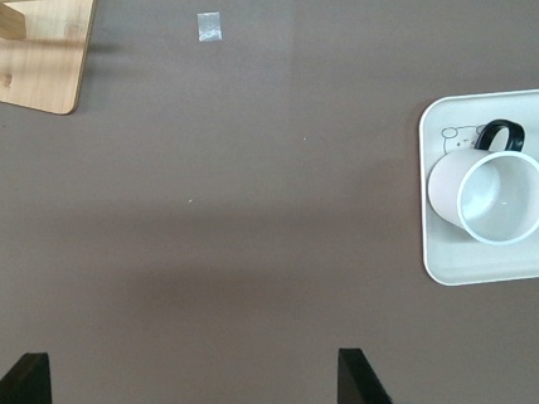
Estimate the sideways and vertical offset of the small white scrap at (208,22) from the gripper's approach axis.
Left: 0.5 inches, up: 7.8 inches

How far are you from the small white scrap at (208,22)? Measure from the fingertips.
Roughly 17.1 inches

